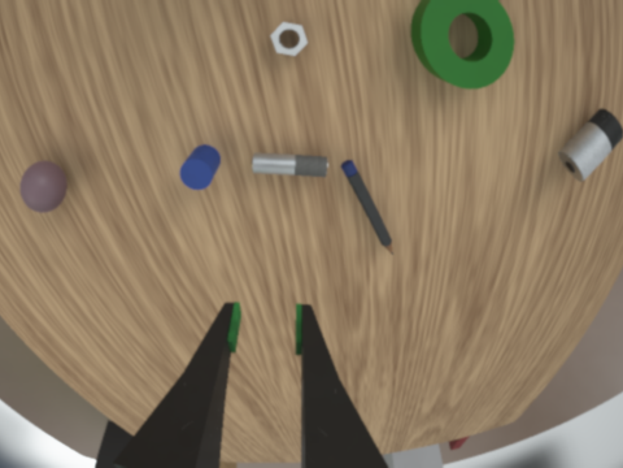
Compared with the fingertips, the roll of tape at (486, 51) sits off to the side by 132 mm right.
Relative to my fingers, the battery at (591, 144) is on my right.
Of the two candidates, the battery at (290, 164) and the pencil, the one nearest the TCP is the battery.
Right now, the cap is 107 mm from the gripper tips.
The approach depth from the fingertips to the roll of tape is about 102 mm.
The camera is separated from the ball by 194 mm.
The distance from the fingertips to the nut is 145 mm.
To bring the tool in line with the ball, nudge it left.
